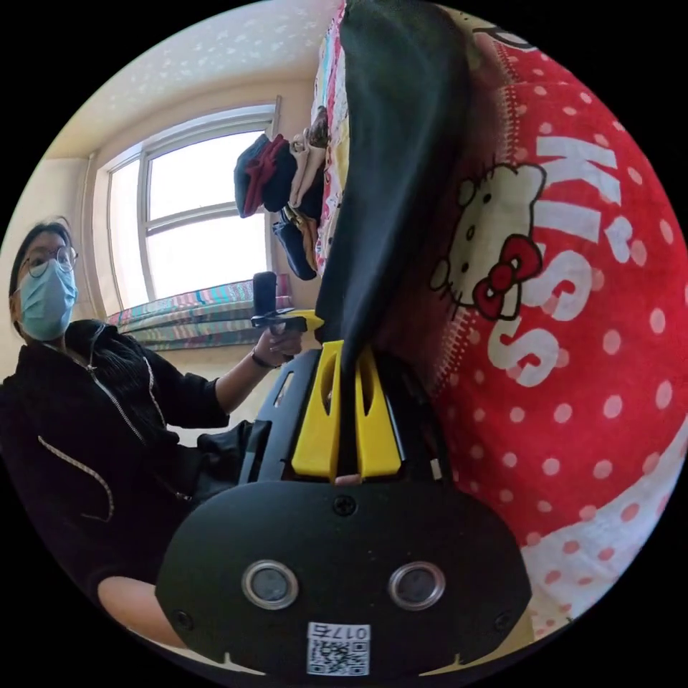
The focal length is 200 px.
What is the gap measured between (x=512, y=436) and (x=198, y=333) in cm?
158.1

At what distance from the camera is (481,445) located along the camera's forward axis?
2.74 inches

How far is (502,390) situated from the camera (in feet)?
0.203

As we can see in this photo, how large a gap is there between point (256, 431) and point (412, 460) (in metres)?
0.058

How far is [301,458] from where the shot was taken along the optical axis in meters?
0.061

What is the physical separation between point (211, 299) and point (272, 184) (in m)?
1.024

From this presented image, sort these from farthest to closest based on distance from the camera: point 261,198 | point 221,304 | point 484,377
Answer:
1. point 221,304
2. point 261,198
3. point 484,377

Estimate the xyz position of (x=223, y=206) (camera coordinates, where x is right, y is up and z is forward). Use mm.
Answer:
(-889, 1050, 1091)

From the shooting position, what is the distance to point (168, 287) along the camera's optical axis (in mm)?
1261

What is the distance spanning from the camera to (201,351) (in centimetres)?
130.1

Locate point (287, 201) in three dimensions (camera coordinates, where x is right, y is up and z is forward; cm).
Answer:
(-19.1, 49.2, 54.6)

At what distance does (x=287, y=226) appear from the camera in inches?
23.01

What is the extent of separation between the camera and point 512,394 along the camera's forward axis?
0.188ft

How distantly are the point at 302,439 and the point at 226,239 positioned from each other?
1.694 m

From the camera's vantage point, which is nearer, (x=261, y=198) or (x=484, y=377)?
(x=484, y=377)

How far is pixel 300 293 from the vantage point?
1.468 meters

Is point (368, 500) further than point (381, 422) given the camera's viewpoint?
No

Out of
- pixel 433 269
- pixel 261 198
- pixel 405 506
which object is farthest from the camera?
pixel 261 198

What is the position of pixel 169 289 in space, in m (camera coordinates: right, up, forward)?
(-1.477, 0.514, 1.268)

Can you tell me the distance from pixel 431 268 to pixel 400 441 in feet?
0.304

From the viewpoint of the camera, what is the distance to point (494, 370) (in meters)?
0.066

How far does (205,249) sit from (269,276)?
1.441 meters

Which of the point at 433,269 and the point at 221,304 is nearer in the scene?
the point at 433,269
